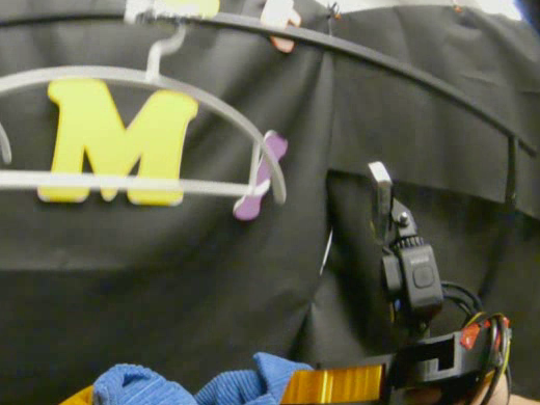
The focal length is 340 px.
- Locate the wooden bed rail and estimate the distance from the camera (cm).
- I can't find the wooden bed rail in this picture.
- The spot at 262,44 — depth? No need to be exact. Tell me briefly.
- The camera is separated from the spot at 262,44 by 85 cm.
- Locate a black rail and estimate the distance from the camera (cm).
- 345,50, 27 cm
